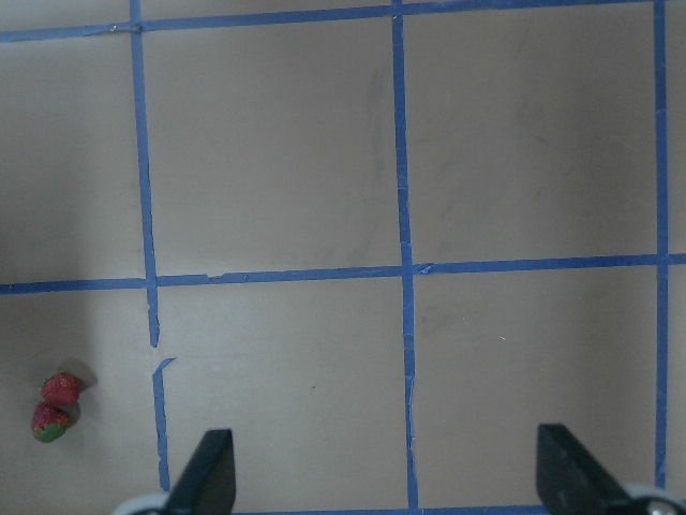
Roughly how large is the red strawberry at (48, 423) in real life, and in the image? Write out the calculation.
Real size: about 3.1 cm
Endpoints: (33, 416), (64, 432)
Size in the image = sqrt((64 - 33)^2 + (432 - 416)^2) = 35 px
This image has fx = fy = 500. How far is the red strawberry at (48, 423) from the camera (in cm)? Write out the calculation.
Distance from the camera = focal length * real size / size in the image = 500 * 3.1 / 35 = 44.3 cm
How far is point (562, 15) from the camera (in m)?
0.449
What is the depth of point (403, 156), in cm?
46.2
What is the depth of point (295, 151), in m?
0.465
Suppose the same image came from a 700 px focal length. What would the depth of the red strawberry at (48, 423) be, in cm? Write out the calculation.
Distance from the camera = focal length * real size / size in the image = 700 * 3.1 / 35 = 62.0 cm
